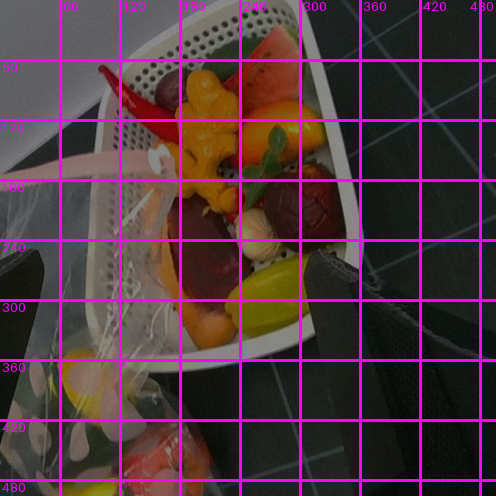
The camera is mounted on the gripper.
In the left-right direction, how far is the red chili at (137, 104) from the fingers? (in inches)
1.8 inches left
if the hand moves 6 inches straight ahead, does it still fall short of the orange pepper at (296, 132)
Yep
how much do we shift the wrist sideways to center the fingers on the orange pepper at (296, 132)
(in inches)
4.0 inches right
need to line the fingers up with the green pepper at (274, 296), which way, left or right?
Right
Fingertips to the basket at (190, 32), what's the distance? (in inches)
About 16.1 inches
